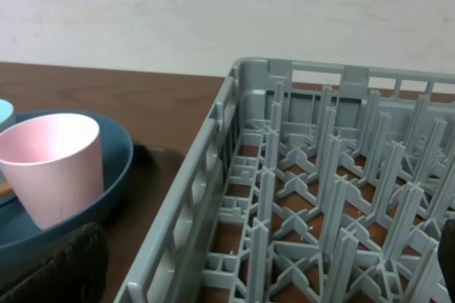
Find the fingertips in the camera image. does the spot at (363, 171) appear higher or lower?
higher
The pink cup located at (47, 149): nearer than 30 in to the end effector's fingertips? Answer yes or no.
yes
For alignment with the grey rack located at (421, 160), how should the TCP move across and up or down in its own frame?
right 6.5 in and down 4.4 in
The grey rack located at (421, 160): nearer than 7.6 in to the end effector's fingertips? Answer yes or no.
no
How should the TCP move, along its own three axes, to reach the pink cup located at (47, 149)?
left 7.5 in, down 2.8 in and forward 7.3 in
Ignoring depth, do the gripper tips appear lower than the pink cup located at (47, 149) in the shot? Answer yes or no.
yes
